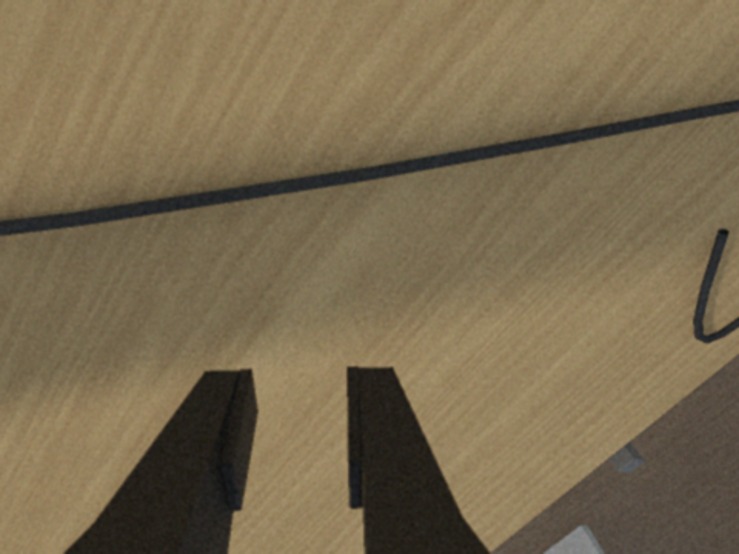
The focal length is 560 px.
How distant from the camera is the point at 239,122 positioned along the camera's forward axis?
0.412 feet

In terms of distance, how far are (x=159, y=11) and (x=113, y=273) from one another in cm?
6.5

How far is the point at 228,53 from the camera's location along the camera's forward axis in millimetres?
116

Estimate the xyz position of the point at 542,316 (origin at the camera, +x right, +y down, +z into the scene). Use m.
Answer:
(0.062, 0.014, 0.206)

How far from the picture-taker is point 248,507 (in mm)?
227

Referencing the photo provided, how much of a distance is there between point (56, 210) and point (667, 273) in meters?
0.201

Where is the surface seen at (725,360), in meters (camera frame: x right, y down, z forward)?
(0.166, 0.039, 0.270)

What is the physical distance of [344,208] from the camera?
0.149 metres

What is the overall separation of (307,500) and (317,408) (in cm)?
6.2

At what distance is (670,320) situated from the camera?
233 millimetres

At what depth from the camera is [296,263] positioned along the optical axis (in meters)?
0.156

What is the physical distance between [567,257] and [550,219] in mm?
20

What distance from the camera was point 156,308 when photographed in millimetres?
151

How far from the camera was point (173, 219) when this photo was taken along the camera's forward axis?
136 mm

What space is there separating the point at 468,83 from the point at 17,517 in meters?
0.201

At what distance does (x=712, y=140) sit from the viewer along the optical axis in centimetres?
17.6

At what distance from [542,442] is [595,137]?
162 mm

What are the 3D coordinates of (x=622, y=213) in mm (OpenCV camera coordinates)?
(81, -20, 184)
